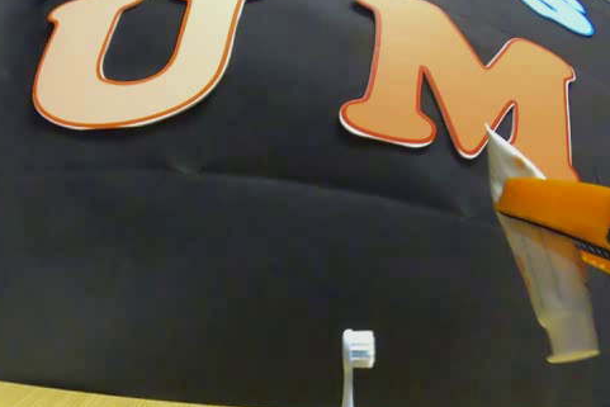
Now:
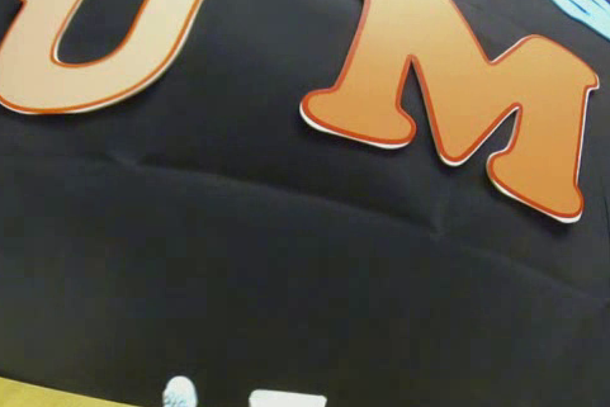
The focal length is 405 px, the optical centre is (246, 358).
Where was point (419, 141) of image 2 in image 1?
[439, 139]
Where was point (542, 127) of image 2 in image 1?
[535, 118]
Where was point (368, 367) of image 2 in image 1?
[414, 347]
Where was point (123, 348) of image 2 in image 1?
[184, 350]
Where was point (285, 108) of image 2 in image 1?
[324, 117]
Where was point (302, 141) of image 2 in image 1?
[342, 145]
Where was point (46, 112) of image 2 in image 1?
[100, 127]
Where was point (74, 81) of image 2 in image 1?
[125, 98]
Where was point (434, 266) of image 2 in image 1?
[465, 248]
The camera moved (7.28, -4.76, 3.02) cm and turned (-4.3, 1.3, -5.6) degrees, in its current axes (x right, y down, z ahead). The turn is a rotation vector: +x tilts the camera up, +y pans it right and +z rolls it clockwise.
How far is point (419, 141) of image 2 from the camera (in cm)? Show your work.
In image 1: (439, 139)
Lens distortion: too large to triangulate
Depth by eye ≈ 33.8 cm
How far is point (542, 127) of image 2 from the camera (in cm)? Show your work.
In image 1: (535, 118)
Lens distortion: too large to triangulate
Depth by eye ≈ 30.2 cm
